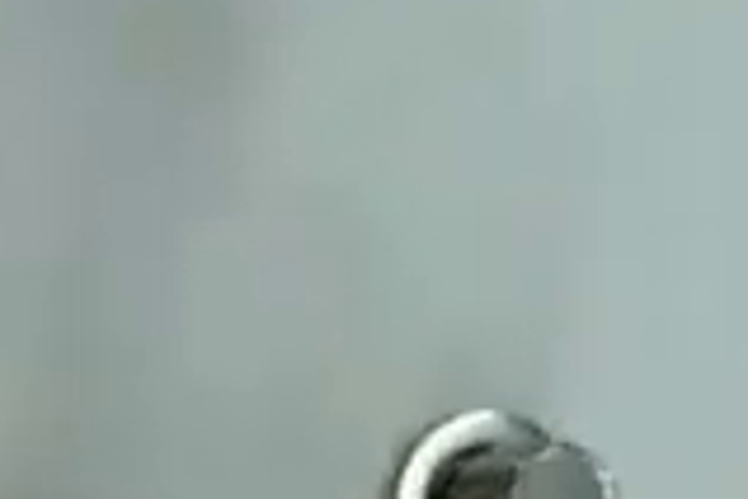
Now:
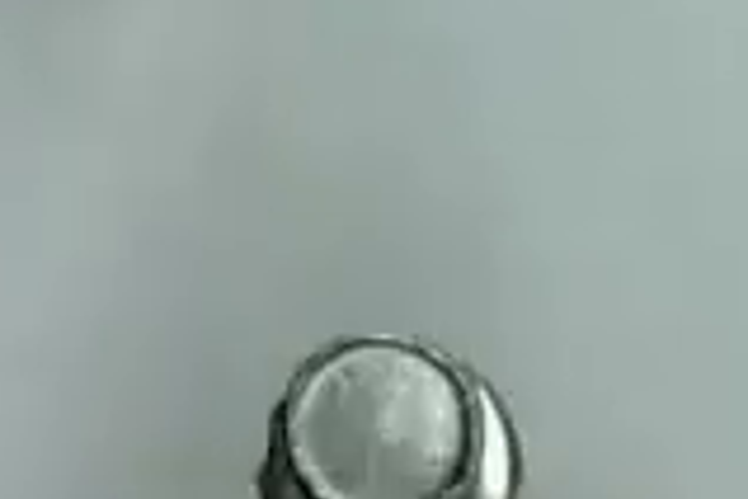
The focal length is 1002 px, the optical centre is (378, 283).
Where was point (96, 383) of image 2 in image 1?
[234, 412]
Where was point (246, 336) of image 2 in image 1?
[355, 382]
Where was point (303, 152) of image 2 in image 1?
[415, 248]
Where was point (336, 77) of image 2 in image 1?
[446, 189]
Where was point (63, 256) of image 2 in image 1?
[212, 304]
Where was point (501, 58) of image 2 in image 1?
[573, 193]
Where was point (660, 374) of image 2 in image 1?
[659, 454]
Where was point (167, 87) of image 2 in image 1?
[308, 173]
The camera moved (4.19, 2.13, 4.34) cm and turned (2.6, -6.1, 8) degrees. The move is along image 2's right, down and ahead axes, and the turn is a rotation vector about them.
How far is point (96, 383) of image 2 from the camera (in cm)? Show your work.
Match in image 1: (234, 412)
Lens distortion: too large to triangulate
Depth ≈ 15.6 cm
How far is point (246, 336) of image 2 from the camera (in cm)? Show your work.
Match in image 1: (355, 382)
Lens distortion: small
With the camera's turn undone = (355, 382) rotated by (-2.6, 6.1, -8) degrees = (479, 423)
Disparity in x = 479 - 246 = 233 px
Pixels from centre = 479 - 378 = 101 px
Depth = (focal length * move right - pixels from centre * move ahead) / disparity = (1002 * 4.19 - 101 * 4.34) / 233 = (4198.38 - 438.34) / 233 = 3760.04 / 233 = 16.1 cm
